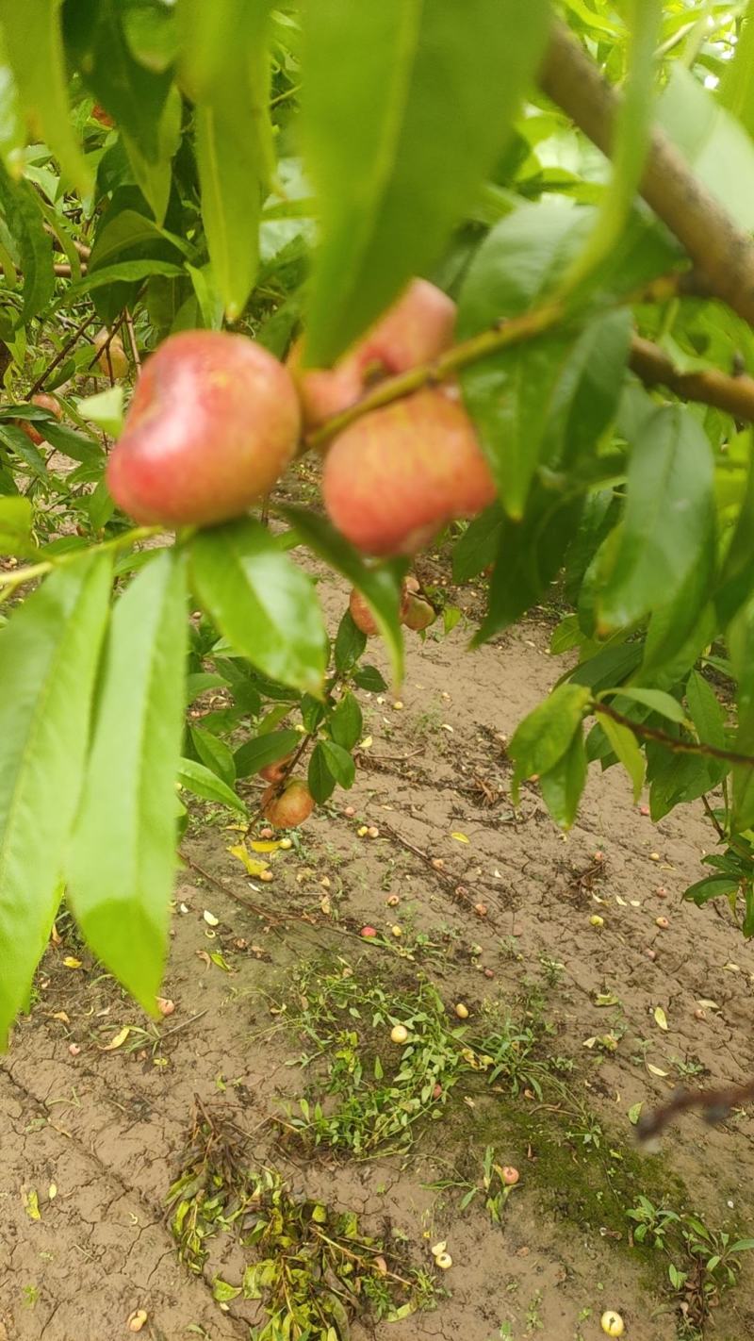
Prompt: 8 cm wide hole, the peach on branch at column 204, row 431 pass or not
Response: yes

